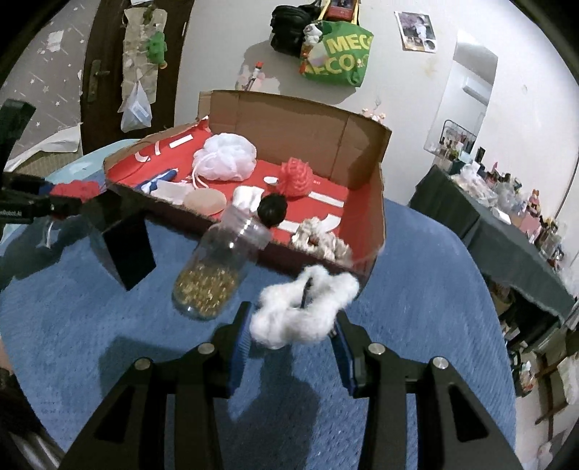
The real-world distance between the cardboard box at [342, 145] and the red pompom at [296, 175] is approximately 14 centimetres.
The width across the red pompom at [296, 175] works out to 5 centimetres.
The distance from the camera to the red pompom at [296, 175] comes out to 28 centimetres.
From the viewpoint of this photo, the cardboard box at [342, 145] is 35 centimetres away.
